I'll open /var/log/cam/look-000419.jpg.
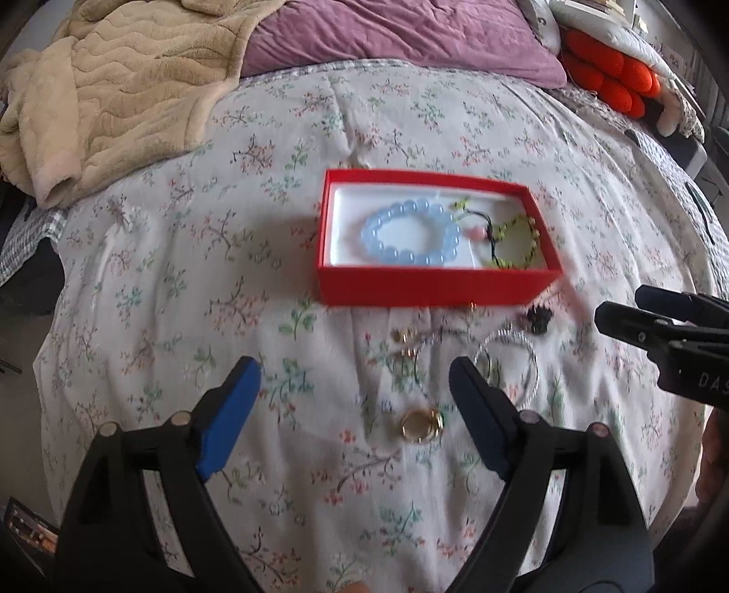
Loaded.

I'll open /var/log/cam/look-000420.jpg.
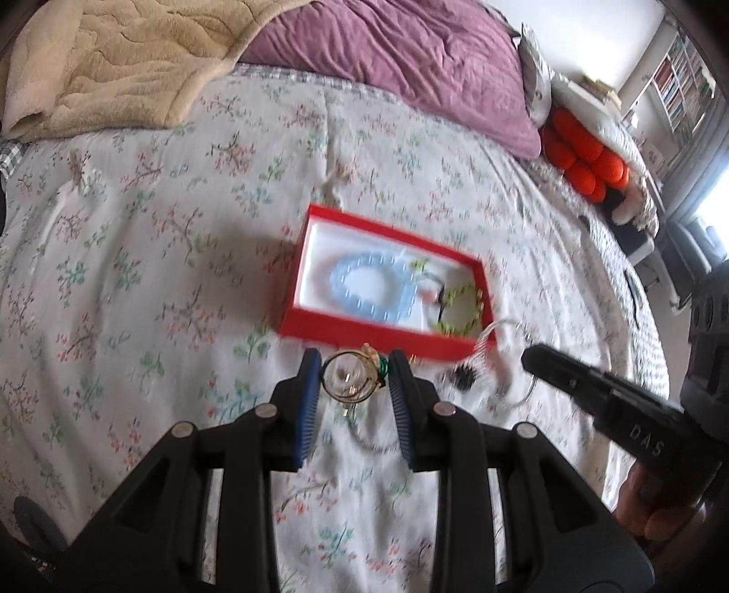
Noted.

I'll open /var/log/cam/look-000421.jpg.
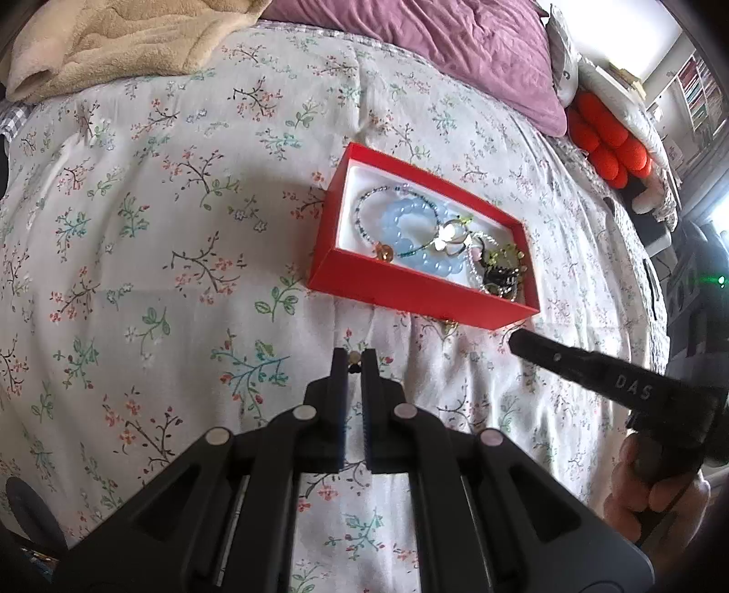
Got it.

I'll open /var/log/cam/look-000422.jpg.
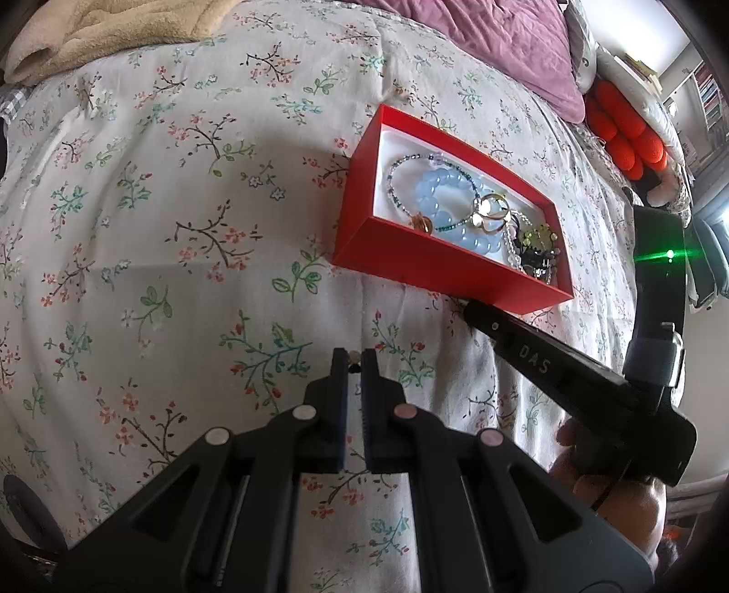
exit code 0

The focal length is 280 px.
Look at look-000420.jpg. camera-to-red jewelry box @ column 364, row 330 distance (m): 0.20
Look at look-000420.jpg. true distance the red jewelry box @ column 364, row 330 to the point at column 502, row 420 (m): 0.19
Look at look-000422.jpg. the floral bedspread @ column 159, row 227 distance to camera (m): 0.14
